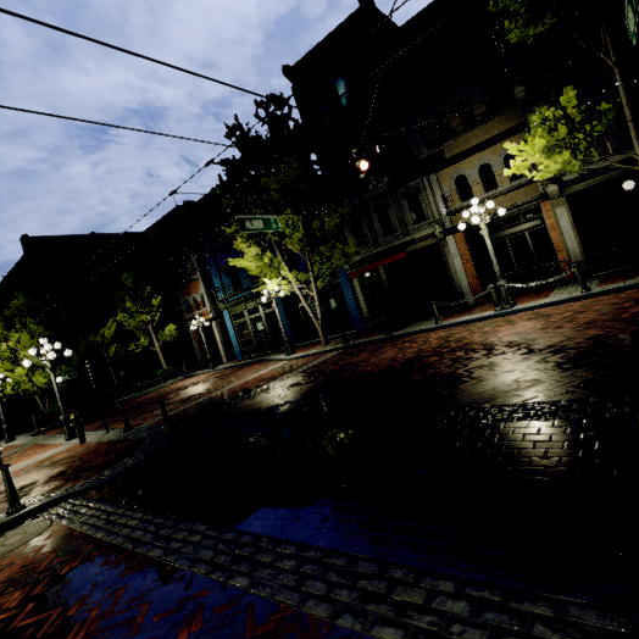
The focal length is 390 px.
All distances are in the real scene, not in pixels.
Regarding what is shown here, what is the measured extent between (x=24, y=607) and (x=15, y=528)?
326 cm

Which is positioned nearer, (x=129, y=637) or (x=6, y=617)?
(x=129, y=637)

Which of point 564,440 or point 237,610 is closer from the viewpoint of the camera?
point 237,610

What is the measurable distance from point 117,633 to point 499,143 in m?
17.9

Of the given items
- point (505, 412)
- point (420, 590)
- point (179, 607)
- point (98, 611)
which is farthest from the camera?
point (505, 412)

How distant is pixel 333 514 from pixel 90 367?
11224 millimetres

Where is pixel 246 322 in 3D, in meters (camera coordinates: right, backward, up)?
(-4.93, -26.00, -0.13)

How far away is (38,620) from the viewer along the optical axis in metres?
3.64

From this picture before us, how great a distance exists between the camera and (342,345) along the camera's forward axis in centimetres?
1627

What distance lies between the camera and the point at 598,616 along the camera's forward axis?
221 cm

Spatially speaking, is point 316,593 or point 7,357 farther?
point 7,357

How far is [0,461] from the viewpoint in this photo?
1212 cm

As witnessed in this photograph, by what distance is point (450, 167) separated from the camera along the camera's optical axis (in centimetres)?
1681

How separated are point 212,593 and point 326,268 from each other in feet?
51.7

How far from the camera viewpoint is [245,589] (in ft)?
10.5

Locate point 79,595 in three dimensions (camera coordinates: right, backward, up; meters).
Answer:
(-2.36, -3.84, -2.69)

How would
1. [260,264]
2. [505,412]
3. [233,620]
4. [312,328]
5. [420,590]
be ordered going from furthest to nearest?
[312,328], [260,264], [505,412], [233,620], [420,590]

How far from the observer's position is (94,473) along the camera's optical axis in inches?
325

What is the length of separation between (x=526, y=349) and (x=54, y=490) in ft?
31.5

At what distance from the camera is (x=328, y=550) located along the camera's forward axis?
3.40 metres

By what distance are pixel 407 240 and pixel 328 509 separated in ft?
51.0

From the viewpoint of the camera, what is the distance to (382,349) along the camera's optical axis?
13.2 m

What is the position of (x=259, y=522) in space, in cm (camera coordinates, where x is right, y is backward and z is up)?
(-65, -421, -213)
